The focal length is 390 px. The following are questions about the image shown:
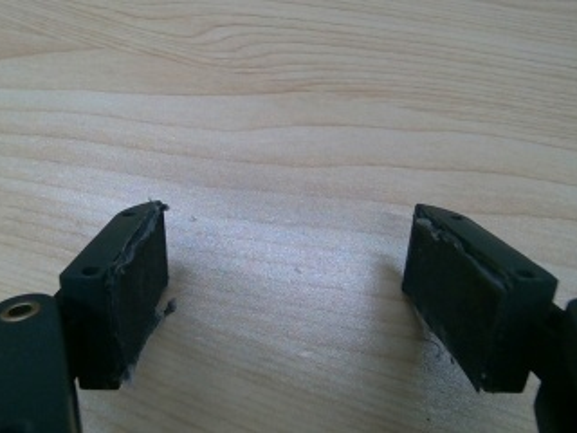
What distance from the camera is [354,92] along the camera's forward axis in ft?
0.464

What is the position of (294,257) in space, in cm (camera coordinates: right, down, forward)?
(0.2, 1.1, 11.0)

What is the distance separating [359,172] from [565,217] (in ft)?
0.203

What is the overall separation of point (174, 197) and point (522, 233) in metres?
0.103

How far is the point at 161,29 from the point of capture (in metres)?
0.151

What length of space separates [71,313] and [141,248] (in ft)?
0.060

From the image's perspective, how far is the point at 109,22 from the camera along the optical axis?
150mm

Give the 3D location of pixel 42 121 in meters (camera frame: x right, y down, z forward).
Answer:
(-0.083, -0.032, 0.125)

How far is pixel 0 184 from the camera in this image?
11.2 centimetres

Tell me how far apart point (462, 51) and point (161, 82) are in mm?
115

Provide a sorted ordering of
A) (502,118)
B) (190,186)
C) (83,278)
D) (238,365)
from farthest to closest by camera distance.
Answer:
(502,118), (190,186), (238,365), (83,278)

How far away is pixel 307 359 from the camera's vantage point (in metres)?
0.097

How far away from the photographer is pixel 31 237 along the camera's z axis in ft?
0.346

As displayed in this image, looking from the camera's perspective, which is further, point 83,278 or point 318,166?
point 318,166

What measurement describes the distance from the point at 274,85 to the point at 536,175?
3.56 inches

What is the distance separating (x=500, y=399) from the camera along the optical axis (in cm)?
9.1

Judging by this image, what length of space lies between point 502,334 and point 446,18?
0.473 ft

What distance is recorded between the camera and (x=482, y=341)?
0.069m

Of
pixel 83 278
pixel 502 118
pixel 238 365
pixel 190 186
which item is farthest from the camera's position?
pixel 502 118

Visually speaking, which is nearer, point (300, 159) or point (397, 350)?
point (397, 350)

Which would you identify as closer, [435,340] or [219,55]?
[435,340]

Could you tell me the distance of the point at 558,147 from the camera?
13.7cm

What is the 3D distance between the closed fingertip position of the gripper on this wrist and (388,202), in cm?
3.3

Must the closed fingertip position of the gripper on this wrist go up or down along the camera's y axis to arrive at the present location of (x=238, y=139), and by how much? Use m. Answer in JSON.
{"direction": "up", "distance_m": 0.032}

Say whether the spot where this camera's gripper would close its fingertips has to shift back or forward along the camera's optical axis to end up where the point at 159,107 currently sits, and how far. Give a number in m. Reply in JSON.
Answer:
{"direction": "forward", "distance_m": 0.019}

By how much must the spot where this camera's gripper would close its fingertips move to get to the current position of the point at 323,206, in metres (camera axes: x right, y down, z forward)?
(0.011, -0.009, 0.005)

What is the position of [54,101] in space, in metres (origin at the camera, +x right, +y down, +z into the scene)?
(-0.081, -0.040, 0.129)
